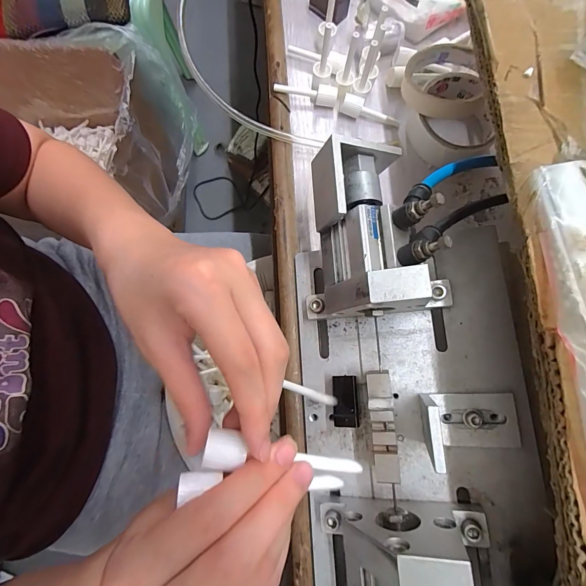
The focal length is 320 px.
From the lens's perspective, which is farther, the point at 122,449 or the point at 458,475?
the point at 122,449

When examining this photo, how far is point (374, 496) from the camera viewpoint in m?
0.24

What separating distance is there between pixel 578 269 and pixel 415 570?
17.1 centimetres

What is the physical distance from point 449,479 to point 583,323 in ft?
0.48

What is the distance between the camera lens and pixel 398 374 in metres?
0.25

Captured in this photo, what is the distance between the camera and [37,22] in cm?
66.4

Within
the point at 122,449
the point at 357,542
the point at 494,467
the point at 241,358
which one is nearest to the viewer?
the point at 241,358

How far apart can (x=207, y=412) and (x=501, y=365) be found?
0.671ft

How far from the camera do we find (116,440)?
37.7 centimetres

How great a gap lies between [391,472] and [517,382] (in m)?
0.11

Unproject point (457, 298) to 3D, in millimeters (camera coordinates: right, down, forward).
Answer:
(125, 4, 246)

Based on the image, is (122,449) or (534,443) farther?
(122,449)

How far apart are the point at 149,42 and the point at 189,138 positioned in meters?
0.19

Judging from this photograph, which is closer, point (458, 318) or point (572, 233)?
point (572, 233)

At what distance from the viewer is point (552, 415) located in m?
0.15

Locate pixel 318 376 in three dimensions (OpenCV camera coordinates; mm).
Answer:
(22, 69, 268)

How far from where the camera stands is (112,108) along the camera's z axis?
0.74 m

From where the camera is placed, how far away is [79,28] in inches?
25.61

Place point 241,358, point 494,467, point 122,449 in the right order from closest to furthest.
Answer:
point 241,358 < point 494,467 < point 122,449

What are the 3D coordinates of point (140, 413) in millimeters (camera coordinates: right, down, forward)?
(-190, 150, 403)

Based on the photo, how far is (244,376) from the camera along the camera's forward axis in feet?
0.45

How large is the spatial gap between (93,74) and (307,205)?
681 mm

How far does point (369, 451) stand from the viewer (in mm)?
247
